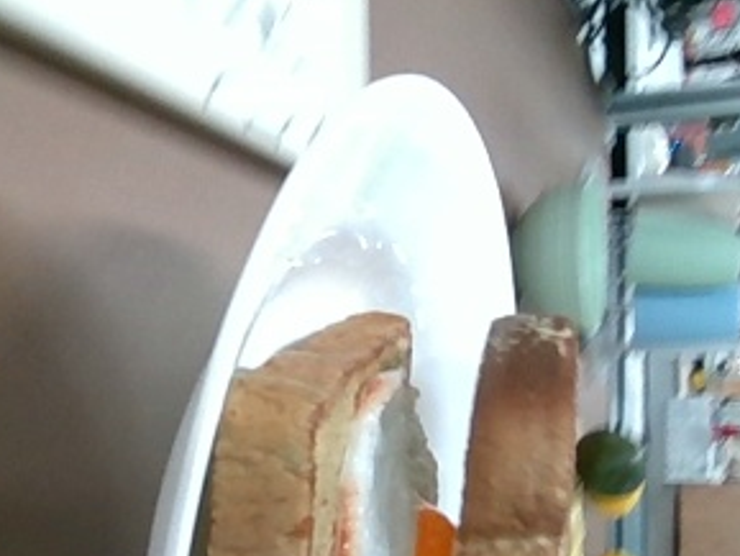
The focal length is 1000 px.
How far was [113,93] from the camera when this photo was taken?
27.3 centimetres

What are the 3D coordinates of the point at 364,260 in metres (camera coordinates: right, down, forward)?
(-0.002, -0.004, 0.240)

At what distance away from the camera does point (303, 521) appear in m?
0.15

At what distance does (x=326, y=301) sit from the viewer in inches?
9.02

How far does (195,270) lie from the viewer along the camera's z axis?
30.9cm

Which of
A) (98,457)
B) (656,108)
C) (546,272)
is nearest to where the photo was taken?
(98,457)

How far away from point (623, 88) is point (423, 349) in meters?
1.21

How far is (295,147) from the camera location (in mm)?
383

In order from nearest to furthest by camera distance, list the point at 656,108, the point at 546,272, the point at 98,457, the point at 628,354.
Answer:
the point at 98,457
the point at 546,272
the point at 628,354
the point at 656,108

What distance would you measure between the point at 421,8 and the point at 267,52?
0.23 metres

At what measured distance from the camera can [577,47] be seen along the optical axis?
3.707 ft

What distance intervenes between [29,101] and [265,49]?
5.36 inches

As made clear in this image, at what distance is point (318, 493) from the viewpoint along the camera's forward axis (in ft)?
0.50

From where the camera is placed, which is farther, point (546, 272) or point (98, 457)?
point (546, 272)

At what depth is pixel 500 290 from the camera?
289 millimetres

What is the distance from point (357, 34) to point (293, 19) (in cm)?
7.0

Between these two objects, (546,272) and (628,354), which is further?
(628,354)

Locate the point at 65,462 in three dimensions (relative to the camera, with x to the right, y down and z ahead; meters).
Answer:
(-0.076, 0.046, 0.238)

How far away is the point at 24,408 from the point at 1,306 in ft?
0.08

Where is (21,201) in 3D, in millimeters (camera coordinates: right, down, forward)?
(-83, -19, 231)

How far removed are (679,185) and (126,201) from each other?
0.92m

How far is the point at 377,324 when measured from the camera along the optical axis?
0.713 ft

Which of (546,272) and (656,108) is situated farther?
(656,108)
